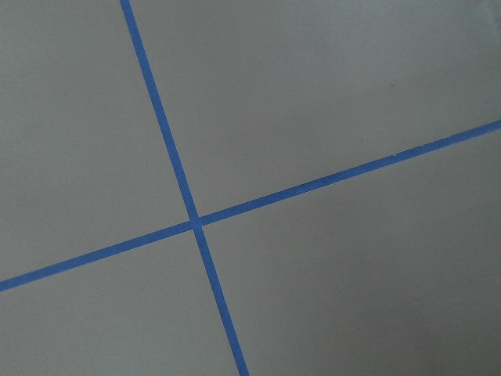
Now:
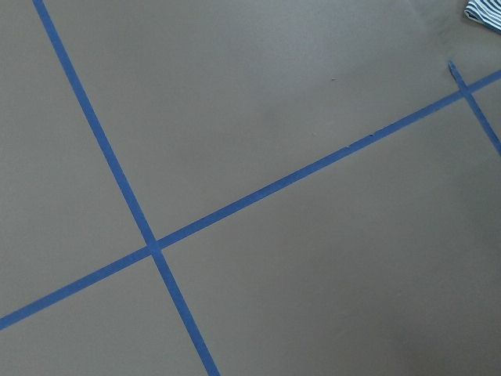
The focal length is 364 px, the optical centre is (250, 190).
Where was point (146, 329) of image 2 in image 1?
[180, 294]
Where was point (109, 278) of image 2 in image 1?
[153, 244]
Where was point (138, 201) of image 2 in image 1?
[187, 178]
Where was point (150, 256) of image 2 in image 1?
[192, 230]
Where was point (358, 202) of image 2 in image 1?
[393, 211]
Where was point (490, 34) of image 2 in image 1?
out of view
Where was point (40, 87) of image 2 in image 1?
[109, 54]
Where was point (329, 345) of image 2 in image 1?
[341, 336]
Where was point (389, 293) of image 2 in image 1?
[405, 300]
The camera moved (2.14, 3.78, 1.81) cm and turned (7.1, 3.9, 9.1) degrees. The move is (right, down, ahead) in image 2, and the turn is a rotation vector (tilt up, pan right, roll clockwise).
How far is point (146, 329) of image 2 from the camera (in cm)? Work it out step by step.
Match in image 1: (180, 294)
Lens distortion: small
Without the rotation = (180, 294) rotated by (-7.1, -3.9, -9.1) degrees = (172, 359)
Shift in y = 359 - 329 = 30 px
Pixels from centre = 359 - 190 = 169 px
Depth = (focal length · move down - pixels from centre · move ahead) / shift = (364 · 3.78 - 169 · 1.81) / 30 = (1375.92 - 305.89) / 30 = 1070.03 / 30 = 35.7 cm
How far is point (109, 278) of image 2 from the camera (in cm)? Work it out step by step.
Match in image 1: (153, 244)
Lens distortion: small
Without the rotation = (153, 244) rotated by (-7.1, -3.9, -9.1) degrees = (137, 310)
Shift in y = 310 - 278 = 32 px
Pixels from centre = 310 - 190 = 120 px
Depth = (focal length · move down - pixels from centre · move ahead) / shift = (364 · 3.78 - 120 · 1.81) / 32 = (1375.92 - 217.2) / 32 = 1158.72 / 32 = 36.2 cm
